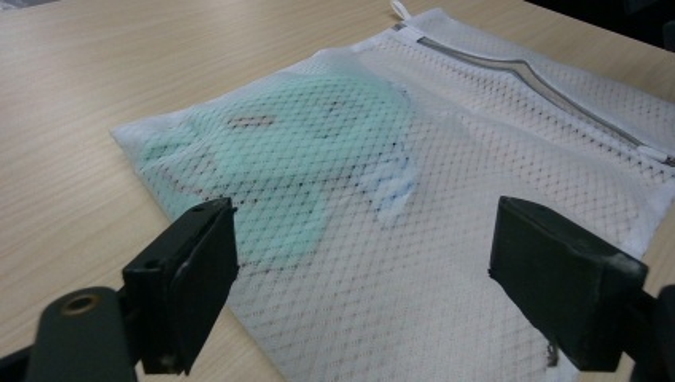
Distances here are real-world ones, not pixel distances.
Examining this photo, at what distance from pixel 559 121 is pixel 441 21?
192 millimetres

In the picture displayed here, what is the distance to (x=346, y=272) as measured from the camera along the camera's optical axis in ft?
0.613

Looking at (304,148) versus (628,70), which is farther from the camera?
(628,70)

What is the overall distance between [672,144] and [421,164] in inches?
8.76

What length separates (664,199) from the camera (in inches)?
9.55

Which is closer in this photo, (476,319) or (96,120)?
(476,319)

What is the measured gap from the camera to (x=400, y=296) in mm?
182

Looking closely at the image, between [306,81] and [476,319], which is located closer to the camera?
[476,319]

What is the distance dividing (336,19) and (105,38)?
0.243m

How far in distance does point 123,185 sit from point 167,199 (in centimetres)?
4.7

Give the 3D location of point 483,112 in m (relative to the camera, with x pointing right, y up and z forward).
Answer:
(0.127, 0.067, 0.296)

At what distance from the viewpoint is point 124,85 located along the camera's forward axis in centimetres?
30.2

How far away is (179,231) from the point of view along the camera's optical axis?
7.9cm

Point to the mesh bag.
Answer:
[478,159]

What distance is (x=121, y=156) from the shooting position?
250 mm

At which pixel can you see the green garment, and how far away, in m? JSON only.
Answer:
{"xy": [311, 150], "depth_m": 0.228}

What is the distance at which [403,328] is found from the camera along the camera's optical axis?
0.560ft

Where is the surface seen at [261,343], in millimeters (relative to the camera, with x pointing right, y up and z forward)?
(-35, -73, 164)

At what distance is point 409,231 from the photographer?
208 mm
